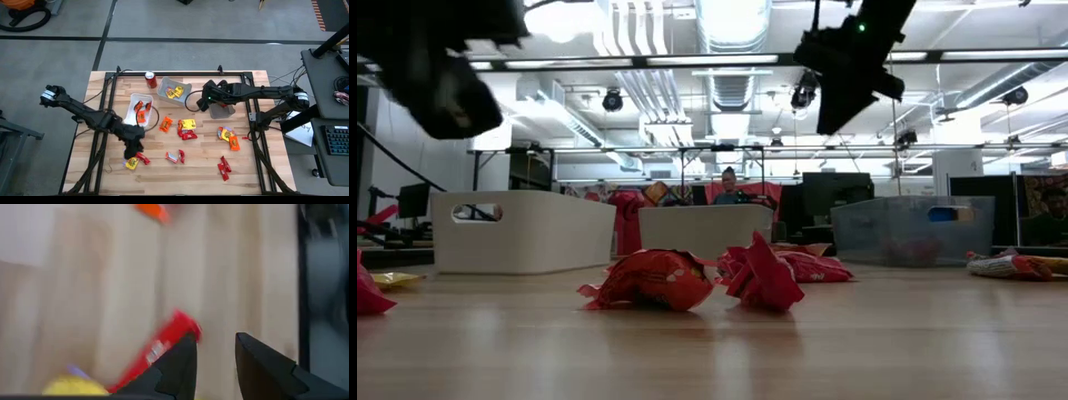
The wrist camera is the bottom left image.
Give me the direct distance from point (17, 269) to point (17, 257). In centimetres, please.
0.9
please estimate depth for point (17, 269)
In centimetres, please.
18.2
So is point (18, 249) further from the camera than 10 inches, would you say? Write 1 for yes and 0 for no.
0
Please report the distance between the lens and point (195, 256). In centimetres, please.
24.7
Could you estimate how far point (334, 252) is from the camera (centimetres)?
34.5
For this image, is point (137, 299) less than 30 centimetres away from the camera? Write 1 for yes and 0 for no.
1
